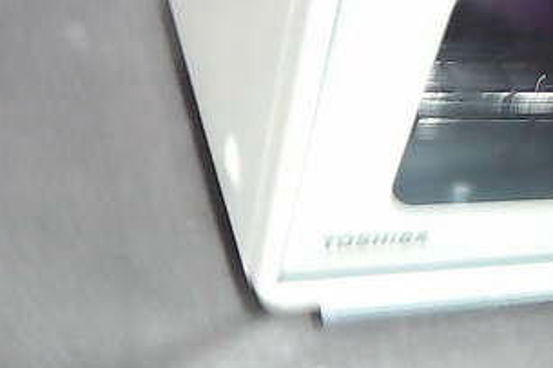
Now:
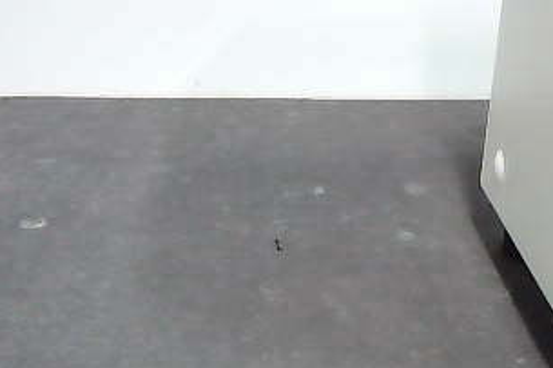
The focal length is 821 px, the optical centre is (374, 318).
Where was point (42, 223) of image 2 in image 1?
out of view
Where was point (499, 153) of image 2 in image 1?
out of view
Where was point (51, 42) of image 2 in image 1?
out of view
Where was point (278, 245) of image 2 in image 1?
out of view
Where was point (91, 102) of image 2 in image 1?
out of view
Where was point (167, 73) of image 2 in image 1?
out of view
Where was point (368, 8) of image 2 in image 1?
out of view
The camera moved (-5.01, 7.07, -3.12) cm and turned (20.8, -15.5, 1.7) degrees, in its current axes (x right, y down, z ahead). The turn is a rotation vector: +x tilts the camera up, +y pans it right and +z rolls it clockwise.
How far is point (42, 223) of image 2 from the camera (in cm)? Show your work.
Match in image 1: out of view, so can't triangulate
Depth by eye ≈ 48.2 cm
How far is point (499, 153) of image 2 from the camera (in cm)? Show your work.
Match in image 1: out of view, so can't triangulate
Depth by eye ≈ 43.7 cm
